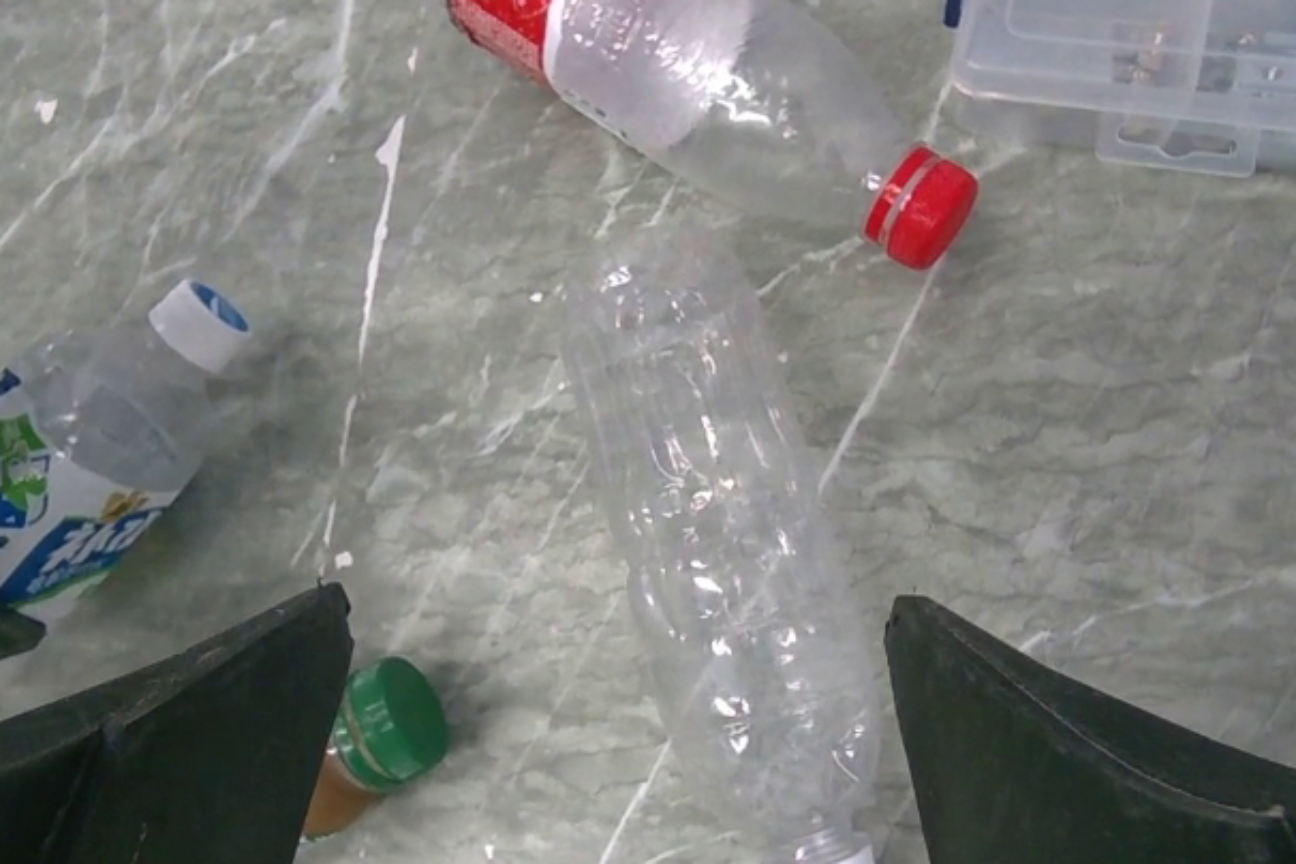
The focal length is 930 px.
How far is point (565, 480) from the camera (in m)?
0.332
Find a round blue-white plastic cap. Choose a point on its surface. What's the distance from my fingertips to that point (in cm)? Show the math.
Where the fingertips would meet: pixel (611, 610), depth ≈ 14.9 cm
Round blue-white plastic cap: pixel (199, 321), depth ≈ 33.2 cm
Forward = object depth − fingertip depth = 33.2 − 14.9 = 18.3 cm
Right of the fingertips ≈ -15.5 cm
Down from the fingertips ≈ -8.1 cm
Straight-line distance = √(forward² + right² + down²) = √(18.3² + (-15.5)² + (-8.1)²) = 25.3 cm
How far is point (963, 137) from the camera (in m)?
0.314
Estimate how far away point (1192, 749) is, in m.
0.084
